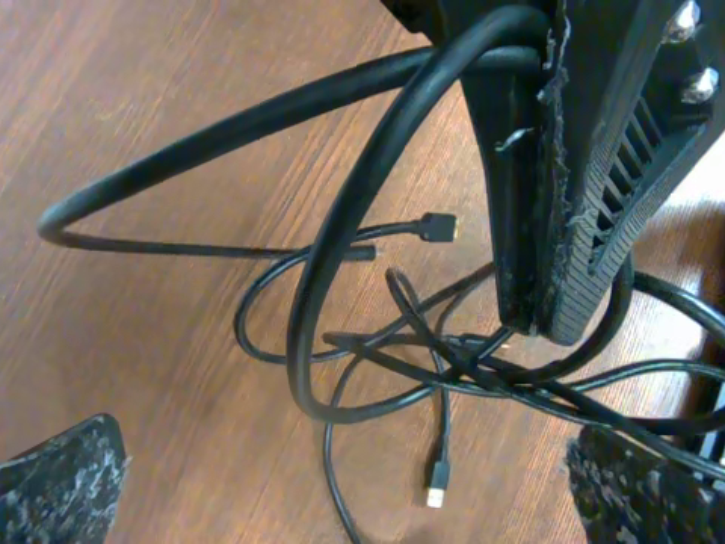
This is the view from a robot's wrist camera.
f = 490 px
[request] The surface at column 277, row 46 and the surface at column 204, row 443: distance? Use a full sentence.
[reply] Measured point to point, the surface at column 277, row 46 and the surface at column 204, row 443 are 35.2 cm apart.
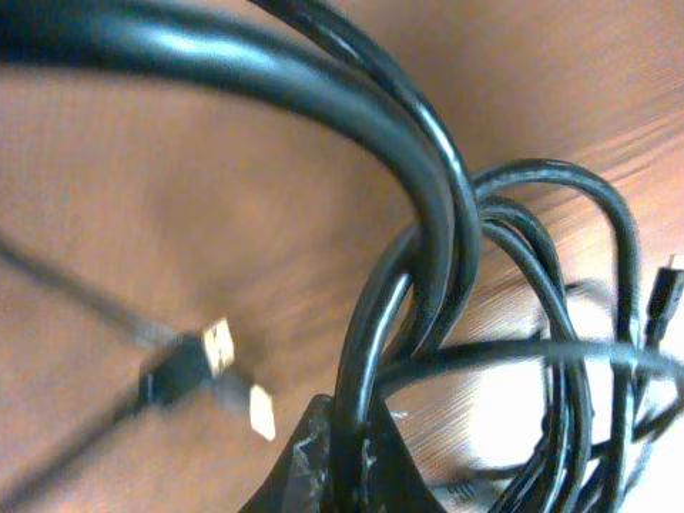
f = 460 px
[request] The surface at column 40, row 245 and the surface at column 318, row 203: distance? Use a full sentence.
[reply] Measured point to point, the surface at column 40, row 245 and the surface at column 318, row 203 are 11.2 cm apart.
